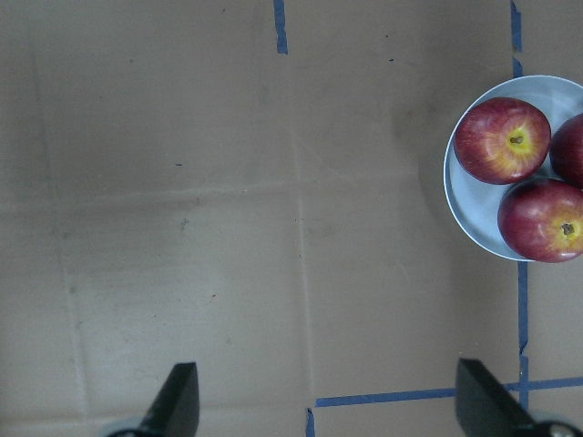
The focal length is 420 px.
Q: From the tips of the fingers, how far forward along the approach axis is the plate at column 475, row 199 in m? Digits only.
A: 0.267
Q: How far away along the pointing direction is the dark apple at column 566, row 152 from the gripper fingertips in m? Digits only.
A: 0.233
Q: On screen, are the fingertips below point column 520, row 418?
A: no
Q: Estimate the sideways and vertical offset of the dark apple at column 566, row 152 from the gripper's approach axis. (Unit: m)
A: 0.237 to the right, then 0.098 up
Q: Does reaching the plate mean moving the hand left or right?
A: right
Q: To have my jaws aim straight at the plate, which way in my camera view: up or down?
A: up
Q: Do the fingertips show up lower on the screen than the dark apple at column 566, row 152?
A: yes
